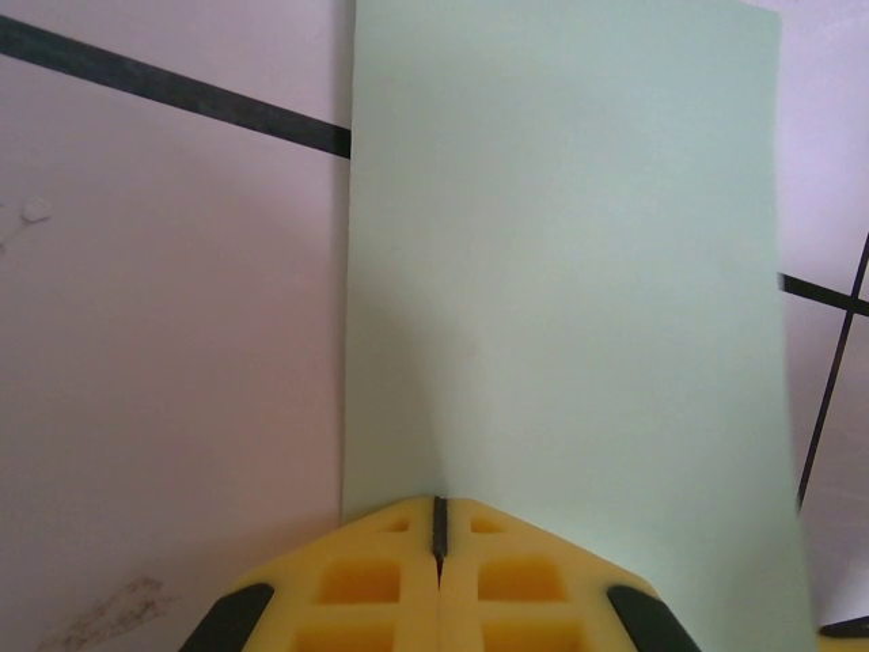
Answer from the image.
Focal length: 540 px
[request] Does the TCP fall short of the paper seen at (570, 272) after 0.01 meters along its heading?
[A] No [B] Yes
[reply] [B] Yes
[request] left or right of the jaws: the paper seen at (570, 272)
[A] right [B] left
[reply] [A] right
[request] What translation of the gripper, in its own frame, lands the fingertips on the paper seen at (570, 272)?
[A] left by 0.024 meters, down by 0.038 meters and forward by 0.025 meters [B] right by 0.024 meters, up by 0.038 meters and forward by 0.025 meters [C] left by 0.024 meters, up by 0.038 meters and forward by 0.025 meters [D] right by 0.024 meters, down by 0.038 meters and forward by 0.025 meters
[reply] [B] right by 0.024 meters, up by 0.038 meters and forward by 0.025 meters
